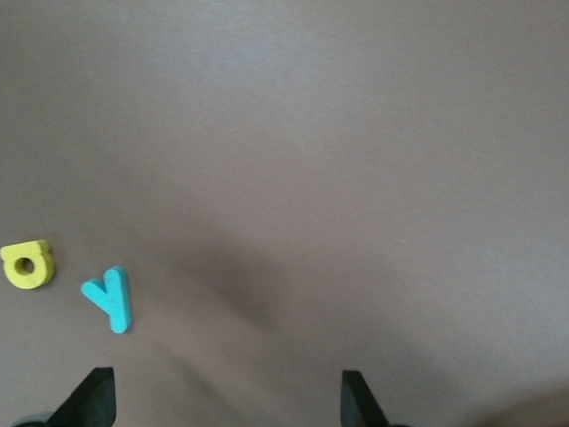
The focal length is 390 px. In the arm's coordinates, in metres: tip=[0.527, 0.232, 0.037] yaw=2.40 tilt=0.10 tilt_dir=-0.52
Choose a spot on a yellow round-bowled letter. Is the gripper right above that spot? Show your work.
Yellow round-bowled letter: pixel (28, 264)
Spot straight below the gripper: (244, 339)
Offset right in the picture ≈ -0.119 m
Offset up in the picture ≈ 0.040 m
Picture right, in the arm's axes = (cos(yaw), sin(yaw)) = (cos(2.40), sin(2.40)) = (-0.737, 0.675)
Picture up, in the arm's axes = (-sin(yaw), cos(yaw)) = (-0.675, -0.737)
Move = offset right × picture right + offset up × picture up = -0.119 × (-0.737, 0.675) + 0.040 × (-0.675, -0.737) = (0.061, -0.110) m
Target = tip + move = (0.527, 0.232) + (0.061, -0.110) = (0.588, 0.122) m
Distance to move = √(0.061² + (-0.110)²) = 0.126 m
Lined up (within 0.02 m)? 0.126 ≥ 0.02, so no
